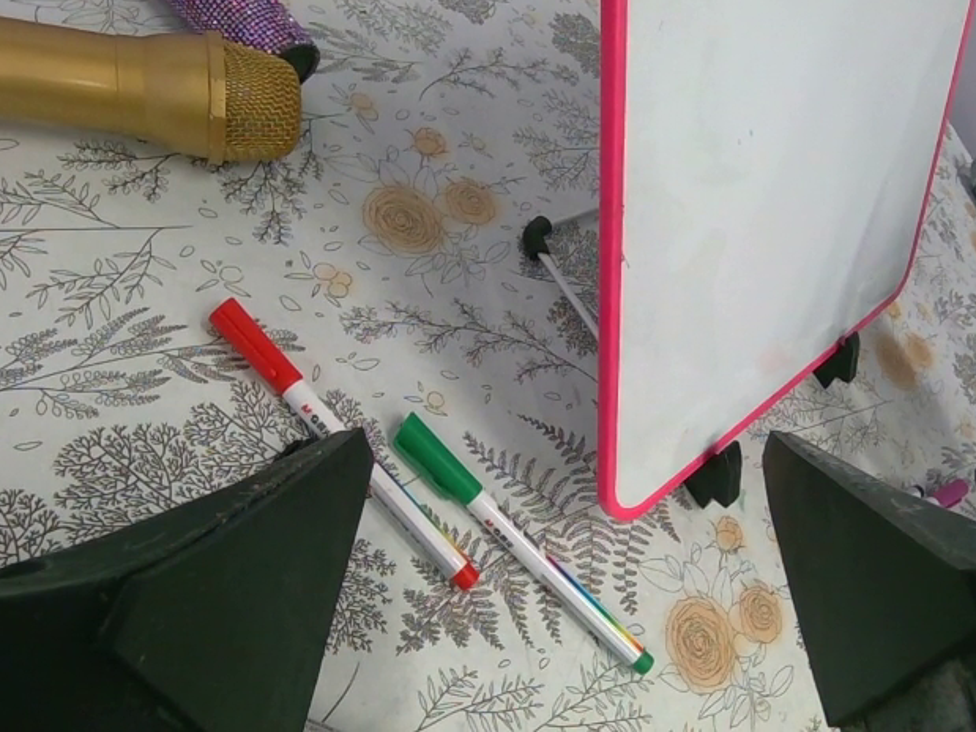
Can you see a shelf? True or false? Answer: false
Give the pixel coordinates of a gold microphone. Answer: (89, 90)
